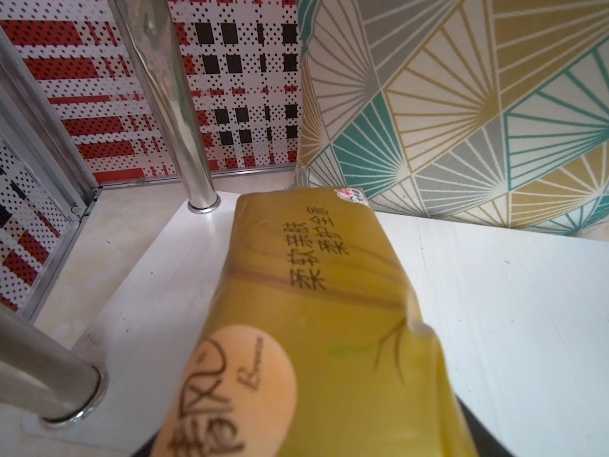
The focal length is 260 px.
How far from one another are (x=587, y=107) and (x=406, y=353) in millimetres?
200

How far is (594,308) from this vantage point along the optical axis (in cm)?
18.5

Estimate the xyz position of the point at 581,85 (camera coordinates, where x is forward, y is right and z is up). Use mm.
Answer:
(140, 165, 80)

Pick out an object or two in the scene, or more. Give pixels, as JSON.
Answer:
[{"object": "gold pack", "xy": [320, 296]}]

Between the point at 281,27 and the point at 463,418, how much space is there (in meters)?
0.418

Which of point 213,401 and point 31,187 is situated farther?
point 31,187

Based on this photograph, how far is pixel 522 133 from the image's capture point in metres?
0.168

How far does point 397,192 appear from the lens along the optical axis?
0.791 feet

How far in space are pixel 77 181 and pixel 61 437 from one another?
1.156 ft

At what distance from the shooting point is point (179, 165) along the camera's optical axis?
0.226m

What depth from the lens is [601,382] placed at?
0.150 meters

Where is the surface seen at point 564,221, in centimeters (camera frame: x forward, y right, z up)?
(23.3, 25.4, 0.6)

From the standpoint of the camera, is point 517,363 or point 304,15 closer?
point 517,363

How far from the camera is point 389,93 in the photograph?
0.592 feet

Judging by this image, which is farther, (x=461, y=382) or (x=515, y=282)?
(x=515, y=282)

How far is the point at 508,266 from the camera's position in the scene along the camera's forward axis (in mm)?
212

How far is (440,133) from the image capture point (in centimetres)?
18.5

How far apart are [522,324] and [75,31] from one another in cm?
51.6
